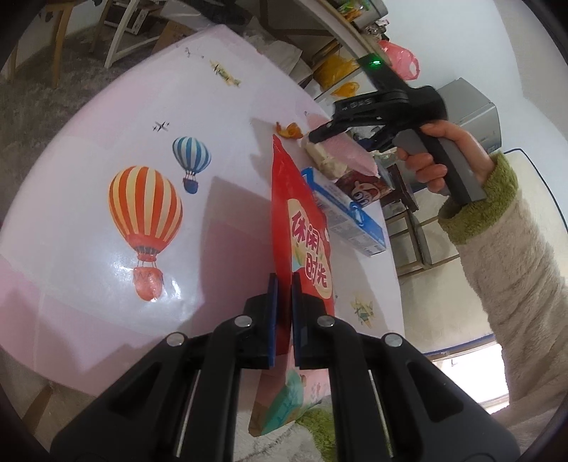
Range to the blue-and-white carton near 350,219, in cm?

28.9 cm.

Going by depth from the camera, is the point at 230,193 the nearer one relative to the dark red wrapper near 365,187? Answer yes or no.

Yes.

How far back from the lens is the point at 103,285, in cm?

9.5 cm.

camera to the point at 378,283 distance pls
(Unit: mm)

366 mm.

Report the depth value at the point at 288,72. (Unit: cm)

109.6 cm.

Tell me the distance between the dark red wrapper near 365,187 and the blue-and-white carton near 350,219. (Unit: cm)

6.7 cm.

